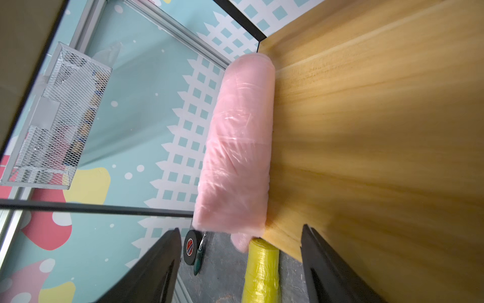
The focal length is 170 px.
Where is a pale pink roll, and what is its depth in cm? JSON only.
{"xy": [222, 210], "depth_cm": 12.1}
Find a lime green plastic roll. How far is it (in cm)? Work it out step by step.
Pixel: (261, 286)
Edge pixels: (246, 270), (278, 270)
Size in the image = 278 − 246 = 32 px
Physical size ≈ 5.5 cm
Distance from the camera = focal length × physical size / size in the image = 170 × 5.5 / 32 = 29.2 cm
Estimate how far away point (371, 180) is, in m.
0.093
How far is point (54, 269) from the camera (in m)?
0.428
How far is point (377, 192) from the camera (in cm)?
8.9
